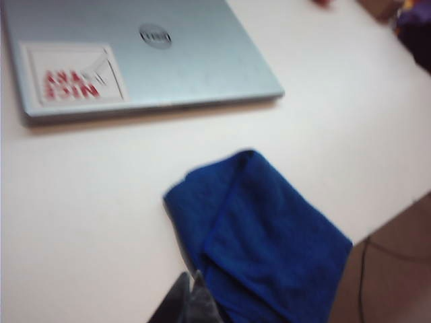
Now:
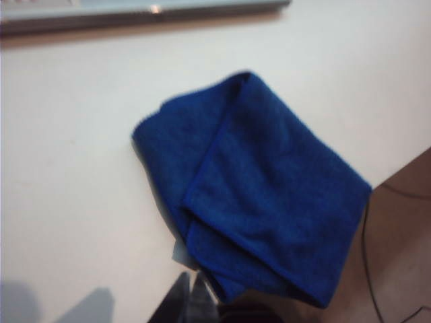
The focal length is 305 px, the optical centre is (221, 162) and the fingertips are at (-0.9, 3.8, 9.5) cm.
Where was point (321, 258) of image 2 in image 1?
[312, 301]
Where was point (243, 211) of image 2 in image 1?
[248, 259]
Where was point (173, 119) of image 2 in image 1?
[195, 185]
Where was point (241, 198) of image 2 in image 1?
[247, 248]
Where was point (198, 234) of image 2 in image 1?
[213, 276]
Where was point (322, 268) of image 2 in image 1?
[313, 309]
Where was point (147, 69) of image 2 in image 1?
[174, 146]
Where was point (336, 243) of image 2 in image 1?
[324, 288]
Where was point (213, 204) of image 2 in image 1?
[225, 252]
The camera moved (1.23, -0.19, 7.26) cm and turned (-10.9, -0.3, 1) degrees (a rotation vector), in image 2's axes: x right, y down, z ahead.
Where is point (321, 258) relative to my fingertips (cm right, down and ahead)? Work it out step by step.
Same point in image 1: (312, 301)
Lens distortion: small
With the camera's turn undone = (312, 301) rotated by (10.9, 0.3, -1) degrees = (310, 234)
Parallax in y = 234 - 258 = -24 px
Pixels from centre = 234 - 162 = 72 px
Depth = (focal length · move down - pixels from centre · move ahead) / parallax = (305 · (-0.19) - 72 · 7.26) / (-24) = (-57.95 - 522.72) / (-24) = -580.67 / (-24) = 24.2 cm
Right of the camera = (x - centre x) · depth / focal length = (321 - 221) · 24.2 / 305 = 7.9 cm
Down from the camera = (y - centre y) · depth / focal length = (258 - 162) · 24.2 / 305 = 7.6 cm
From the fingertips = (right, down, depth) - fingertips = (7.9, 7.6, 24.2) - (-0.9, 3.8, 9.5) = (8.8, 3.8, 14.7) cm
Between the fingers? no
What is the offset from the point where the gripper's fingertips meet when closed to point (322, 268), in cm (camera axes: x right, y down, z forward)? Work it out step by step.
Same point in image 1: (313, 309)
Lens distortion: small
With the camera's turn undone = (313, 309) rotated by (10.9, 0.3, -1) degrees = (310, 241)
Parallax in y = 241 - 268 = -27 px
Pixels from centre = 241 - 162 = 79 px
Depth = (focal length · move down - pixels from centre · move ahead) / parallax = (305 · (-0.19) - 79 · 7.26) / (-27) = (-57.95 - 573.54) / (-27) = -631.49 / (-27) = 23.4 cm
Right of the camera = (x - centre x) · depth / focal length = (322 - 221) · 23.4 / 305 = 7.7 cm
Down from the camera = (y - centre y) · depth / focal length = (268 - 162) · 23.4 / 305 = 8.1 cm
From the fingertips = (right, down, depth) - fingertips = (7.7, 8.1, 23.4) - (-0.9, 3.8, 9.5) = (8.6, 4.3, 13.9) cm
Between the fingers? no
